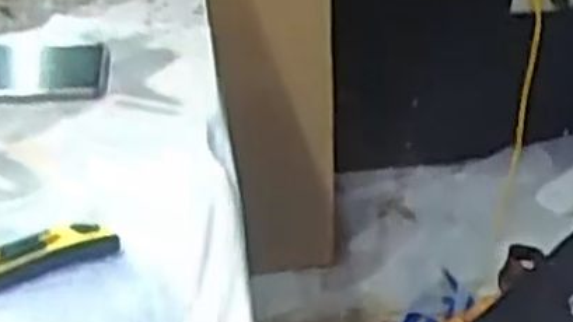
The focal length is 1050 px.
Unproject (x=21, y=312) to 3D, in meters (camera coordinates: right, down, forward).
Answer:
(-0.174, 0.100, 0.716)

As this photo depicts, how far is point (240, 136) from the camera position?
5.826 feet

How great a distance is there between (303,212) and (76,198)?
39.54 inches

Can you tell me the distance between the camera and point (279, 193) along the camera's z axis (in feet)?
5.971

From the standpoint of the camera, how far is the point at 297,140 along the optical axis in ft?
5.912

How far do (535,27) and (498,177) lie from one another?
0.282 meters

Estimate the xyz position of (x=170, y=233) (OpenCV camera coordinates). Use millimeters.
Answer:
(-87, 54, 804)

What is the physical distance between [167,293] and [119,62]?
0.321 meters

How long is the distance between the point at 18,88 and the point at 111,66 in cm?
9.1

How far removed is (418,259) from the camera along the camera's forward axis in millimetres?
1863

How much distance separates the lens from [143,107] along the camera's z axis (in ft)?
3.127

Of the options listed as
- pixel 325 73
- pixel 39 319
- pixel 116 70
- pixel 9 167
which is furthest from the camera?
pixel 325 73

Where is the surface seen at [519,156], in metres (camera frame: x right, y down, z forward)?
(0.417, -0.008, 1.867)

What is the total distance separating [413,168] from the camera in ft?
6.649

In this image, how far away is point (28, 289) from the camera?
29.05 inches

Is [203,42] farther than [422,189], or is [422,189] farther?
[422,189]

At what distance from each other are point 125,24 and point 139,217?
0.294 metres

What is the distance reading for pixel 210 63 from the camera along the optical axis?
985mm

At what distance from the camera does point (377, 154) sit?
208.9 cm

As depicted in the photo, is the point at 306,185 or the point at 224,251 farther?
the point at 306,185

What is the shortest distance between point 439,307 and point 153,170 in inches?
40.46

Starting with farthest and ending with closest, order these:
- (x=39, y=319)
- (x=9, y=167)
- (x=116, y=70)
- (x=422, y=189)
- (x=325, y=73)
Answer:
(x=422, y=189) > (x=325, y=73) > (x=116, y=70) > (x=9, y=167) > (x=39, y=319)

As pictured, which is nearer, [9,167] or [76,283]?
[76,283]
